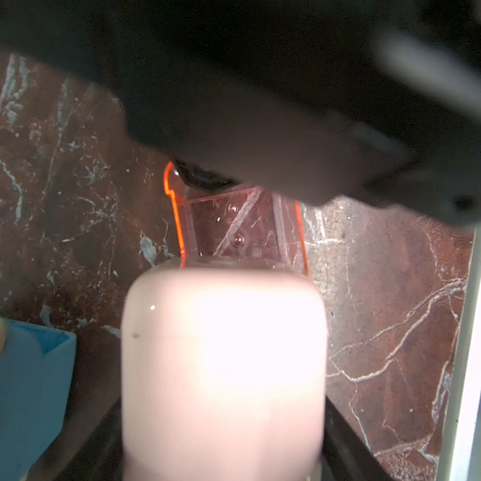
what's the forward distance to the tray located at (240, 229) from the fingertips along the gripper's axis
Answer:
0.068 meters
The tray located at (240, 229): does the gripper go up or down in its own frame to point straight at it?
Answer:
up
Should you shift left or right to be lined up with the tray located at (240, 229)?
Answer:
right
